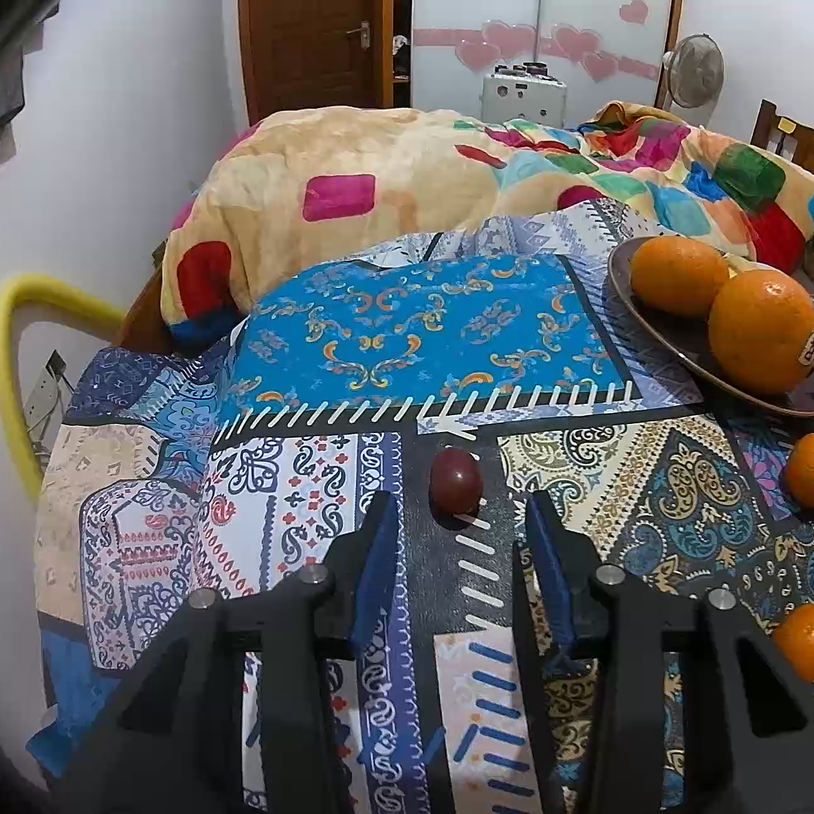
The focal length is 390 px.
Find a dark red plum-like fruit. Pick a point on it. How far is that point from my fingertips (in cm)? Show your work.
Where the fingertips would meet: pixel (462, 504), depth ≈ 13.1 cm
Dark red plum-like fruit: pixel (456, 483), depth ≈ 13.5 cm
Forward = object depth - fingertip depth = 13.5 - 13.1 = 0.4 cm
Right of the fingertips ≈ -0.2 cm
Down from the fingertips ≈ -0.7 cm
Total distance = √(forward² + right² + down²) = √(0.4² + (-0.2)² + (-0.7)²) = 0.8 cm
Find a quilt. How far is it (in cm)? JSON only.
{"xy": [399, 181], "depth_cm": 42.1}
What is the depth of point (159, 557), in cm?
16.9
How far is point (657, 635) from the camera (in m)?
0.055
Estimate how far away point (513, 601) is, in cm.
11.8
